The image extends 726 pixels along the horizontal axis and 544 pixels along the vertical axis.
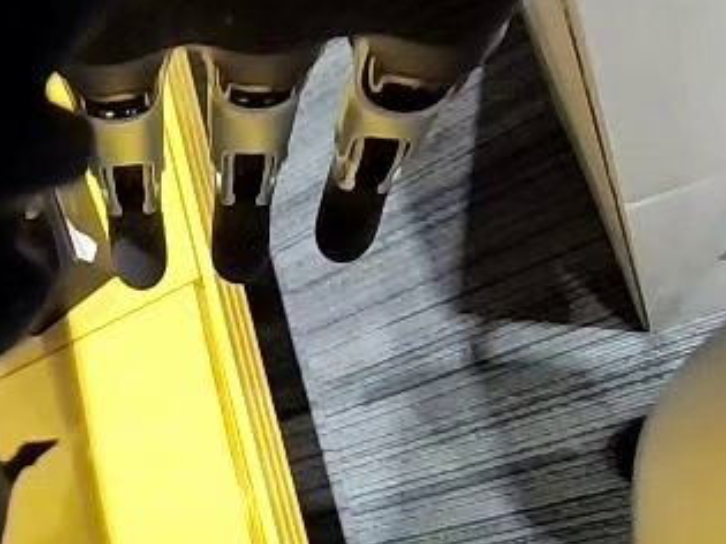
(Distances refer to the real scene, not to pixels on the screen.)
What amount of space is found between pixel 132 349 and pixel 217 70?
39.3 centimetres

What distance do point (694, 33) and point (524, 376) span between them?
1.323ft

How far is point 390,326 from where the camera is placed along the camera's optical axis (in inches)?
25.01

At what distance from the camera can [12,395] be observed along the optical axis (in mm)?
504

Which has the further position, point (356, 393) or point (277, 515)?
point (356, 393)

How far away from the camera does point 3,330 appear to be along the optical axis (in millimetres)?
58

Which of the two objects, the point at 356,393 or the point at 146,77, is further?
the point at 356,393

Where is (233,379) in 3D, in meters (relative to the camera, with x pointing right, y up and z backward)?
(-0.090, -0.075, -0.489)

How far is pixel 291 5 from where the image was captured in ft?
0.25

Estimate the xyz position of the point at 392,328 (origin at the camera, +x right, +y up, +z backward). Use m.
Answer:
(0.025, -0.050, -0.634)

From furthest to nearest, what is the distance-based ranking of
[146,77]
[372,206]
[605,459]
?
[605,459]
[372,206]
[146,77]

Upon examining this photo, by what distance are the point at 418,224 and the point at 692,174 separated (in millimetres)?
334

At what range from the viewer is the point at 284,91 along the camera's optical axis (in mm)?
138

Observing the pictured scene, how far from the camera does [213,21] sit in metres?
0.08

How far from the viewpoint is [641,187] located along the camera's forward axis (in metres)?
0.30

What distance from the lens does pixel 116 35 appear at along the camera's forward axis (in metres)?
0.07

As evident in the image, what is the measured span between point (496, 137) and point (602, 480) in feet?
0.92
